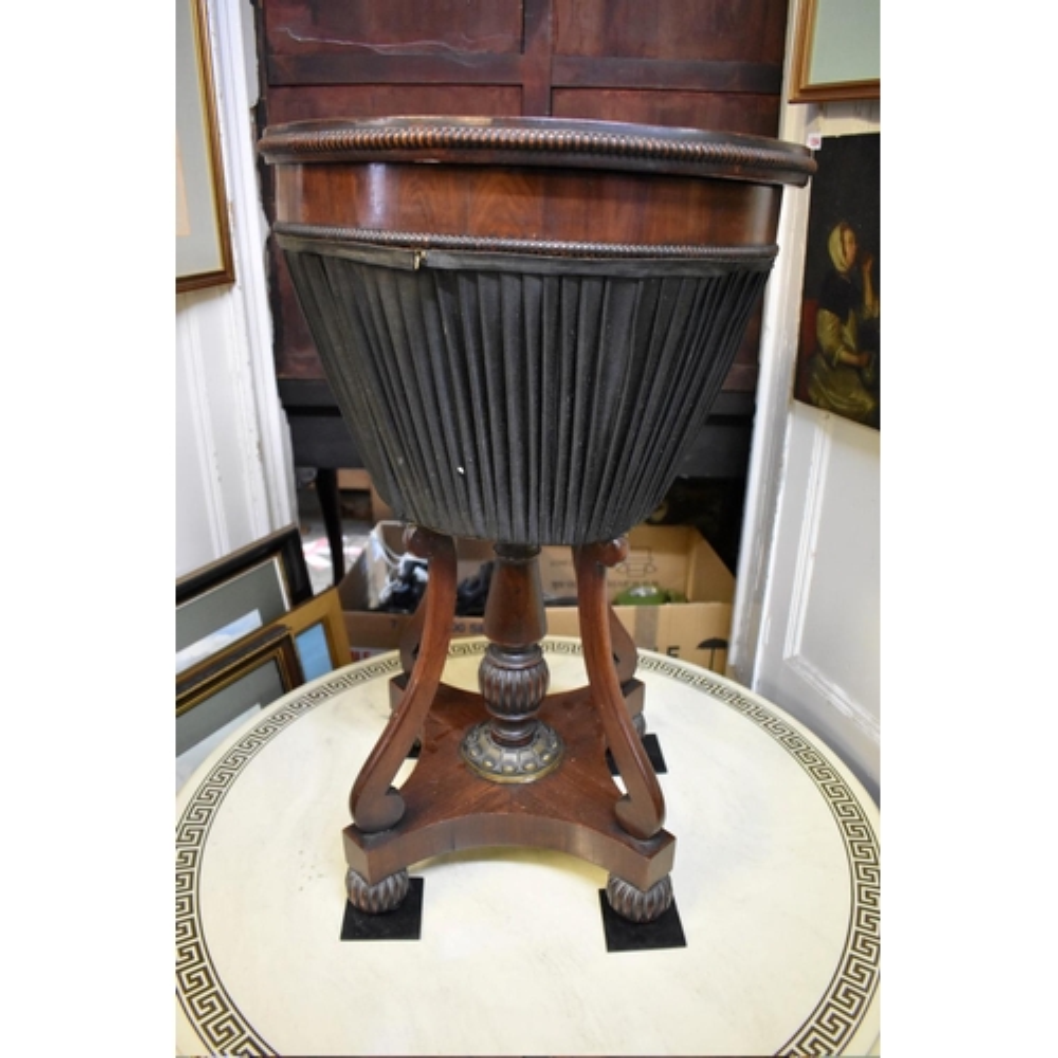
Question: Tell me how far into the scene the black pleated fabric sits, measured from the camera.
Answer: It's about 0.990 metres away.

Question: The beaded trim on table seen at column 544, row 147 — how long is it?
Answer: My estimate is 0.424 metres.

